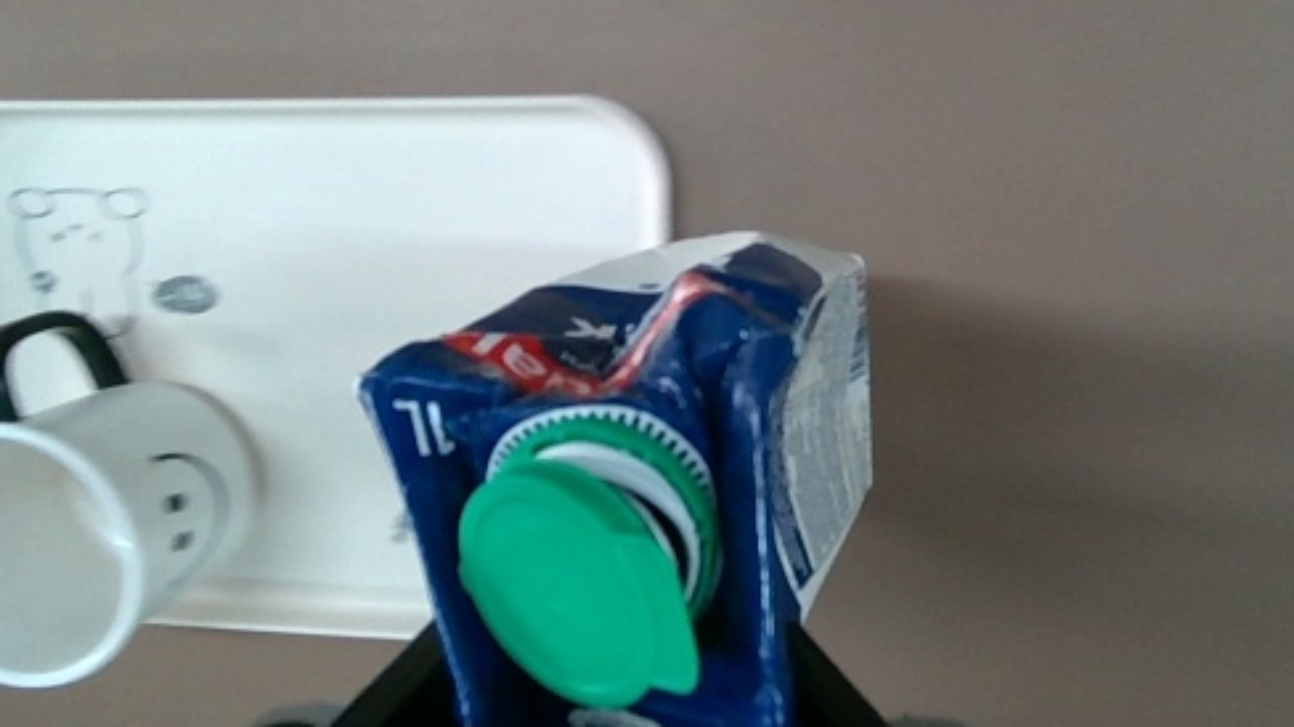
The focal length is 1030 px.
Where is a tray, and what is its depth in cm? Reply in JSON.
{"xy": [253, 242], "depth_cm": 41.8}
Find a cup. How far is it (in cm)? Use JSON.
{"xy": [35, 534], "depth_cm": 40.8}
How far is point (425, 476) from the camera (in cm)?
13.1
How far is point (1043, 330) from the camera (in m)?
0.387
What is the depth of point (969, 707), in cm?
41.1
